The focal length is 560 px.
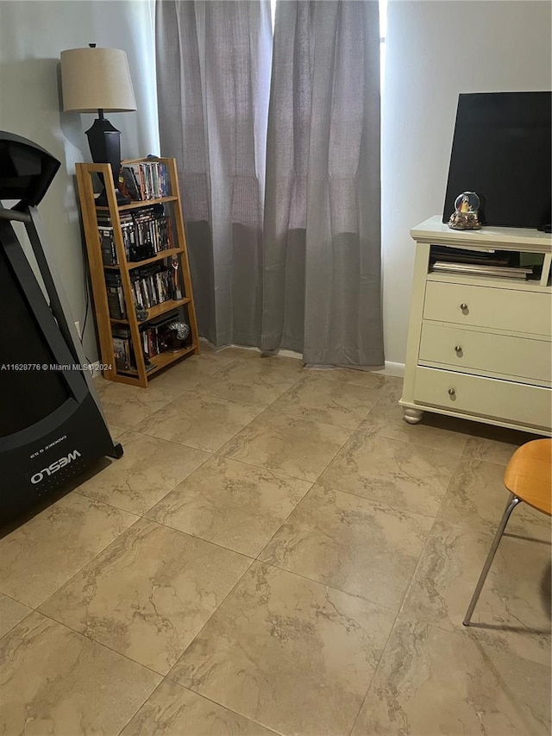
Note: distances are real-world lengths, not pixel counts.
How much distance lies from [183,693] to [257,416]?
143cm

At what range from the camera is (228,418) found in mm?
2680

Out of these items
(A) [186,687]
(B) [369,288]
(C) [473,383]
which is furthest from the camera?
(B) [369,288]

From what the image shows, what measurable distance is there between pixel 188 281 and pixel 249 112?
0.95 meters

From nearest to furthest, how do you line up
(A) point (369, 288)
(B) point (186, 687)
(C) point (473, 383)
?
(B) point (186, 687)
(C) point (473, 383)
(A) point (369, 288)

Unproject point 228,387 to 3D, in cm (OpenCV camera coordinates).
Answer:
(-25, 11, 298)

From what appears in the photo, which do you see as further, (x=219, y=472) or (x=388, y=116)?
(x=388, y=116)

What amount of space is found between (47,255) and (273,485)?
121 cm

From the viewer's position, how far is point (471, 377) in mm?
2383

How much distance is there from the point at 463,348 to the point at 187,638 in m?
1.55

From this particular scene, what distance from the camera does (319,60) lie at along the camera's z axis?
8.63 feet

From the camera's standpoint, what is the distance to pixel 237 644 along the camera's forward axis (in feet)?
4.99

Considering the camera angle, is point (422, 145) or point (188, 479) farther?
point (422, 145)

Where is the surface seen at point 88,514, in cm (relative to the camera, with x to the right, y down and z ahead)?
(-67, 53, 202)

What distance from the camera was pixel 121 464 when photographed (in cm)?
231

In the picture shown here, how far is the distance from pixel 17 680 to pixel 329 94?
2598 mm

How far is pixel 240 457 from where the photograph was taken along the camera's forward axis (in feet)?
7.75

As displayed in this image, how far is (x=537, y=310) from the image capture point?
7.12 ft

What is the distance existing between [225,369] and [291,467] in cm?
104

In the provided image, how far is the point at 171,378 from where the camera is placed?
10.1 ft

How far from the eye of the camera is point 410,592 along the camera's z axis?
1.69 metres

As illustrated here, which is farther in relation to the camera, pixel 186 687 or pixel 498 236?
pixel 498 236

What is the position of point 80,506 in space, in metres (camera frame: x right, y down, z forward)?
(-0.72, 0.51, 2.07)
